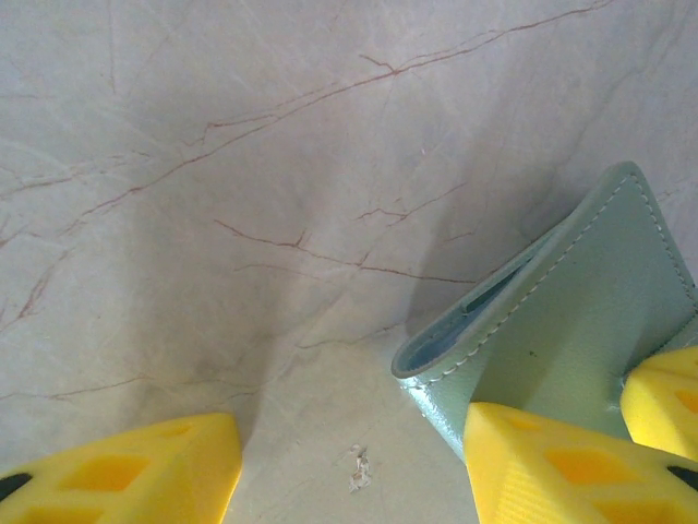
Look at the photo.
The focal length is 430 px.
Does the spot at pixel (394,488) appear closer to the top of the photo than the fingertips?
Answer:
no
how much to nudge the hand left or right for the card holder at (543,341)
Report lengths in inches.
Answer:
1.7 right
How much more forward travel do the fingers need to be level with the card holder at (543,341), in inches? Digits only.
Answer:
0.3
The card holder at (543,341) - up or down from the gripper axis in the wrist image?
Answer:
up
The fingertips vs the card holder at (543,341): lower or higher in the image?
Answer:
lower
